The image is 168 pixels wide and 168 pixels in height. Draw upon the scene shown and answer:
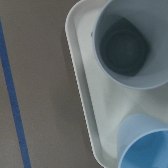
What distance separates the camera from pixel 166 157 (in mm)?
186

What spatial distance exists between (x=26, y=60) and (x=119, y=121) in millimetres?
145

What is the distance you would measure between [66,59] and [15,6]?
0.296 feet

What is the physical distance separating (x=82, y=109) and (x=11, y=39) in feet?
0.417

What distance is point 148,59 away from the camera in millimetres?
187

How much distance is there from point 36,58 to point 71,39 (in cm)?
5.2

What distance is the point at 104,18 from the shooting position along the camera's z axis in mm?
146

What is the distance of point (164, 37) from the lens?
152mm

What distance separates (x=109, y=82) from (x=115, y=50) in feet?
0.134

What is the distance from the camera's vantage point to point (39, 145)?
0.225 m

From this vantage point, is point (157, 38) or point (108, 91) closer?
point (157, 38)

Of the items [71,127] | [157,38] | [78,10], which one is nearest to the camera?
[157,38]

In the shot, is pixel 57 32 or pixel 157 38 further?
pixel 57 32

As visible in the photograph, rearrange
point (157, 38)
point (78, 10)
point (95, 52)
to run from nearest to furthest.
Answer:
1. point (95, 52)
2. point (157, 38)
3. point (78, 10)

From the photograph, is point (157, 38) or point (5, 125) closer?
point (157, 38)

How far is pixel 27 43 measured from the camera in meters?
0.211

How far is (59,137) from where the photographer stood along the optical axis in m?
0.222

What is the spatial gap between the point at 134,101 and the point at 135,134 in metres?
0.072

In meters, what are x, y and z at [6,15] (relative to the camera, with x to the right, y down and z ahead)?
(-0.096, -0.086, 0.209)

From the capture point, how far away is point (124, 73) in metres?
0.200

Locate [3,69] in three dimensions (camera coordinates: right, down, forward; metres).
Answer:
(-0.104, -0.018, 0.217)

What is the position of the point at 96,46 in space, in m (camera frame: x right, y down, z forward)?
(0.011, -0.031, 0.138)

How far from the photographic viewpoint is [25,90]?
0.218m
